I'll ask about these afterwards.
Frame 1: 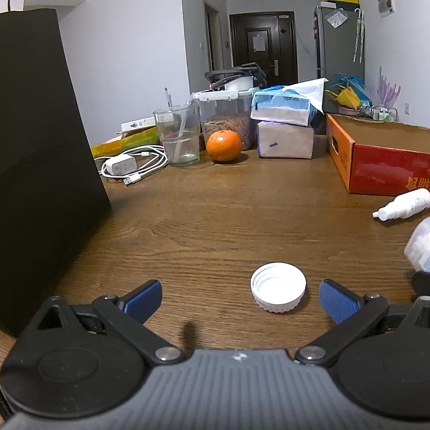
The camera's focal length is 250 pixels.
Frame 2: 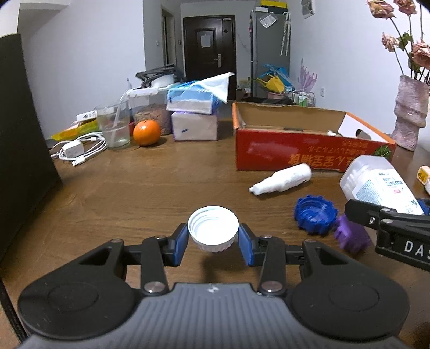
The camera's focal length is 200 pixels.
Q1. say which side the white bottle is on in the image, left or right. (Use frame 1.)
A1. right

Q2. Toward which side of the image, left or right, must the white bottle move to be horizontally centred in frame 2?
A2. left

